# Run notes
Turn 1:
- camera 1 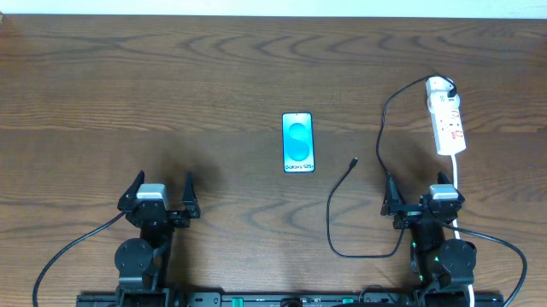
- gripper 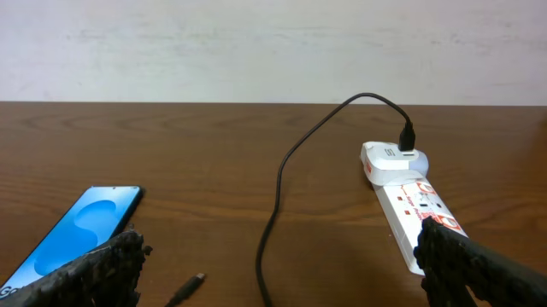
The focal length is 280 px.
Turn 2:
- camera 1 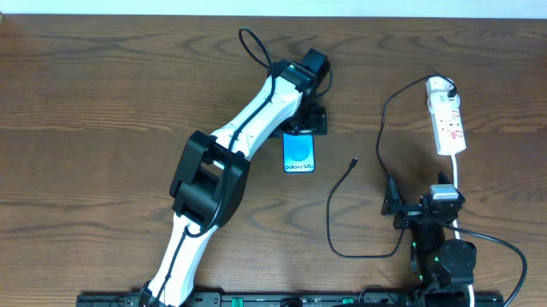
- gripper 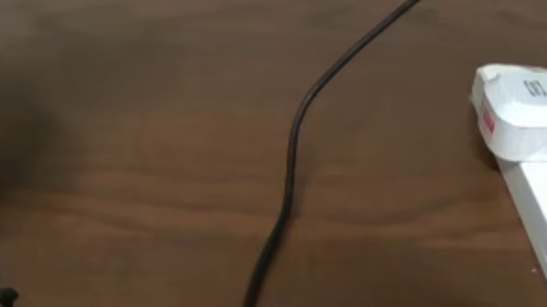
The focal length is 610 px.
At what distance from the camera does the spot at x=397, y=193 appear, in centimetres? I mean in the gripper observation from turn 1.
around 31.3 cm
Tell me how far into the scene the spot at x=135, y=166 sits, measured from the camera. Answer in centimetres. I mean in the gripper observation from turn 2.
around 37.3 cm
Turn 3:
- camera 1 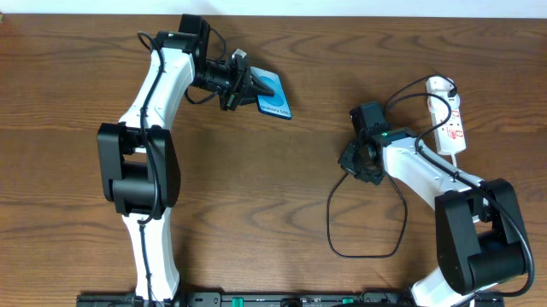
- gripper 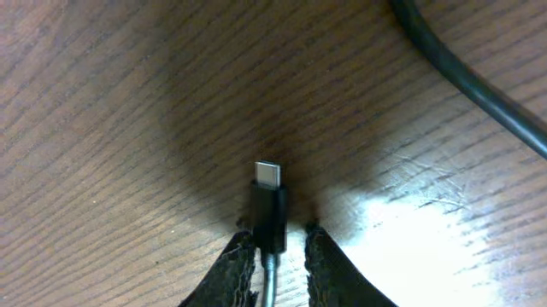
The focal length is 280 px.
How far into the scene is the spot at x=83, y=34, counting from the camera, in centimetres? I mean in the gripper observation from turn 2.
around 50.6 cm
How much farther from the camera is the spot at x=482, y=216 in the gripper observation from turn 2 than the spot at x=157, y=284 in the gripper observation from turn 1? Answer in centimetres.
8.0 cm
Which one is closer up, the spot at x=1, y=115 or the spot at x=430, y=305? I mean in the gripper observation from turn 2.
the spot at x=430, y=305
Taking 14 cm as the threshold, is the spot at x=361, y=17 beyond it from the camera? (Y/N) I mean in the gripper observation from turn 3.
N
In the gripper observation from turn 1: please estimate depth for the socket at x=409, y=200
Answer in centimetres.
around 30.0 cm
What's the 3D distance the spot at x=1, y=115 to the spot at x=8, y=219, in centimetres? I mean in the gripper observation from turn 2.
around 10.8 cm
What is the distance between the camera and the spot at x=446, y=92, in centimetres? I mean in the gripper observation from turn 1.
around 56.7 cm
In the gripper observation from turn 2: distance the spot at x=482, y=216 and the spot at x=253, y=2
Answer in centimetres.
around 30.5 cm
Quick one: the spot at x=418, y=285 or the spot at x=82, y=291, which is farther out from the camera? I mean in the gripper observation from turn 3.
the spot at x=82, y=291
